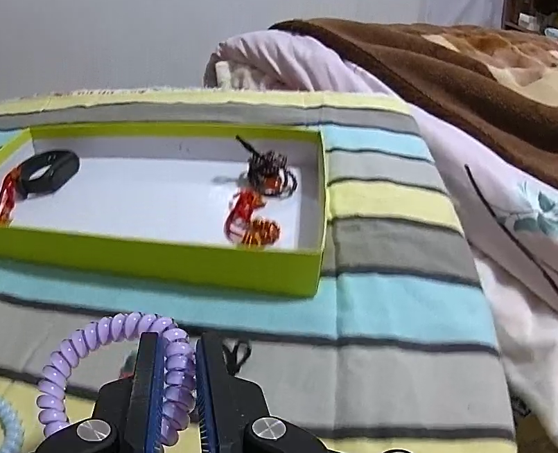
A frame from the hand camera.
Operator: the depth at the point at (353, 69) in cm?
Robot: 64.0
Operator: From where this photo was taken, how far away is the point at (320, 180) in cm?
Robot: 31.4
Operator: What's the distance to the point at (278, 443) from the camera position in cm?
Robot: 7.1
Operator: What distance is the point at (127, 71) from the camera at in cm?
Robot: 128.8
Operator: What's the camera depth reading for the point at (265, 447) in cm?
Robot: 7.0
Operator: Can you tell if the point at (359, 50) is closer to the camera than the point at (206, 29)? Reply YES or NO.
Robot: YES
